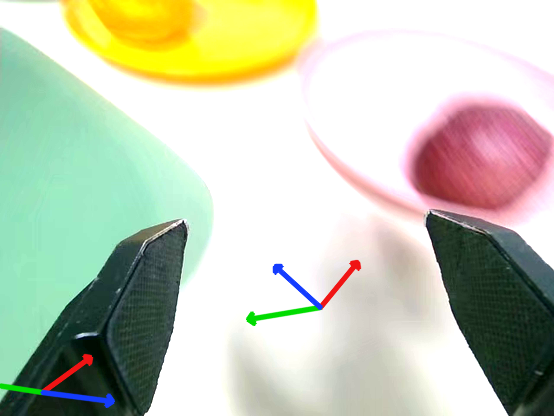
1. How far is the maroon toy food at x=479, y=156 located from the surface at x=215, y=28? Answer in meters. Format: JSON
{"estimate_m": 0.242}
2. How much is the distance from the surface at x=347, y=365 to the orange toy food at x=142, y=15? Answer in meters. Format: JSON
{"estimate_m": 0.266}
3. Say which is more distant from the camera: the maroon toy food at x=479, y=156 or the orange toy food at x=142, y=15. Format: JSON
{"estimate": "orange toy food"}
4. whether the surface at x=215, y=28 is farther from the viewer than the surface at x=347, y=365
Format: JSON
{"estimate": true}
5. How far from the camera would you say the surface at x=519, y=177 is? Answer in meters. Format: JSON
{"estimate_m": 0.156}
